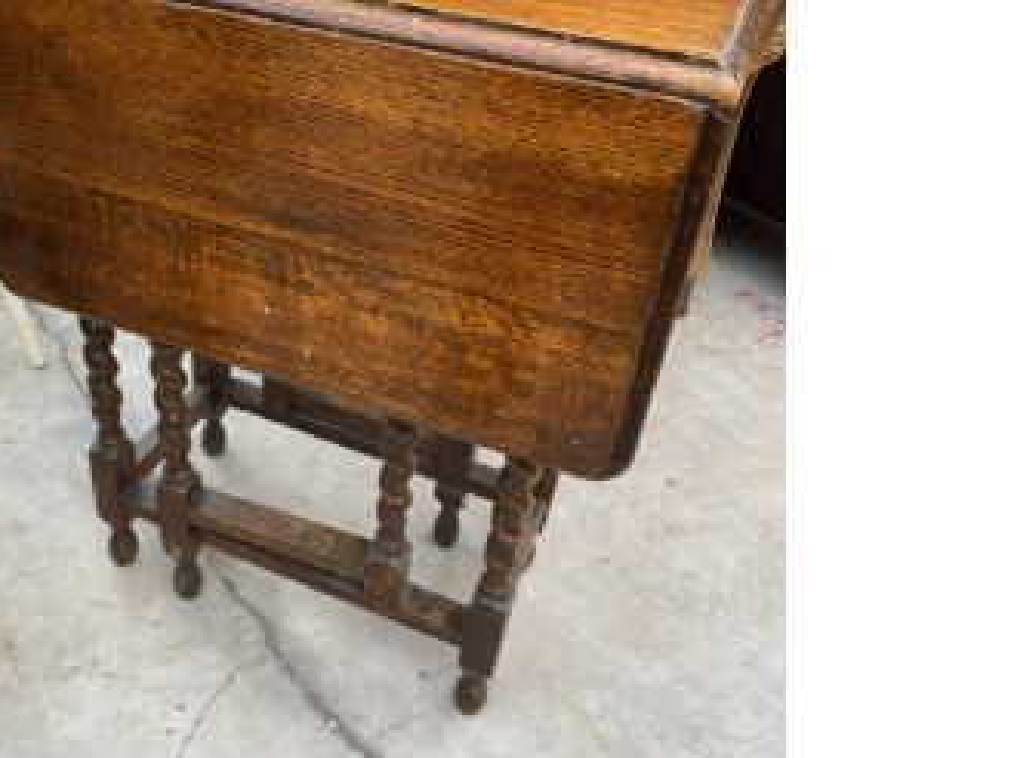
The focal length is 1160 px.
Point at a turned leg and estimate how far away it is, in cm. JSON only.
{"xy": [497, 583], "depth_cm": 102.5}
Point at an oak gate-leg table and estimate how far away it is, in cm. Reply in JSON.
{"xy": [349, 192], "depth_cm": 78.8}
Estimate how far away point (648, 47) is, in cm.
68.5
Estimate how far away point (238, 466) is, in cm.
139.1
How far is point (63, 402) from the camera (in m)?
1.476
